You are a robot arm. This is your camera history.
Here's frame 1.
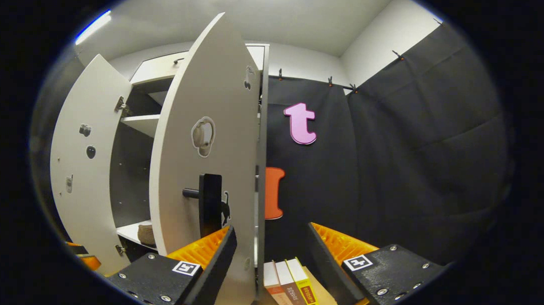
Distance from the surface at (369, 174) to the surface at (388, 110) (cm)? It's about 38.9 cm.
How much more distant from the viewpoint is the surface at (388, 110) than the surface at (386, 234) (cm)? The surface at (388, 110) is 13.2 cm farther back.
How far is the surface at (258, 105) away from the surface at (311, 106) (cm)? Best guess: 61.3 cm.
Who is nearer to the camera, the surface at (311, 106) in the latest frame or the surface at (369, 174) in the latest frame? The surface at (369, 174) in the latest frame is closest.
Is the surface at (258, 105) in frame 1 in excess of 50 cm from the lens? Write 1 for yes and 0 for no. 0
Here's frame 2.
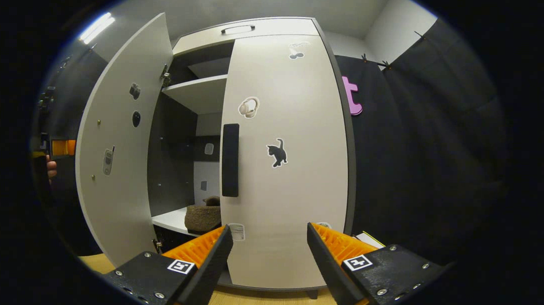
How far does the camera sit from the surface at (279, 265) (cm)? 24.9 cm or so.
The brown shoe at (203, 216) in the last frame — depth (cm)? About 30.5 cm from the camera.
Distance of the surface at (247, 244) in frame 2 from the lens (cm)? 26.4 cm or so.
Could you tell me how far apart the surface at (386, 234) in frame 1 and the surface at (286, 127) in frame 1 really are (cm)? Somewhere around 81.1 cm.
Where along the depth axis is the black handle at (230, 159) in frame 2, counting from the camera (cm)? Around 26.8 cm.
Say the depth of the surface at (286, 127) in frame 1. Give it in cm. Estimated at 84.3 cm.
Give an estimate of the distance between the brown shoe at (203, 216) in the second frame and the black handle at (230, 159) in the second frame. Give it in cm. I'd say 17.2 cm.
